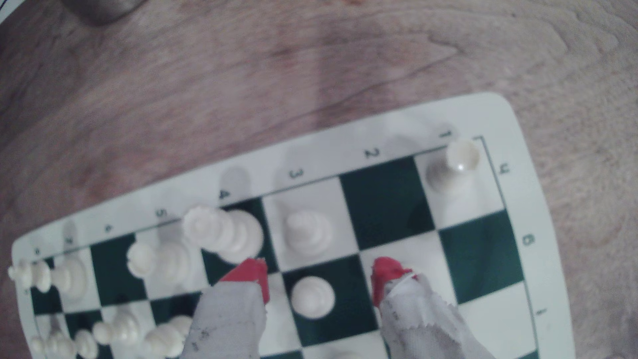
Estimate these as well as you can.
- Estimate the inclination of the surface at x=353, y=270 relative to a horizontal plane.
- ~1°
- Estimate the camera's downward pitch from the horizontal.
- ~75°
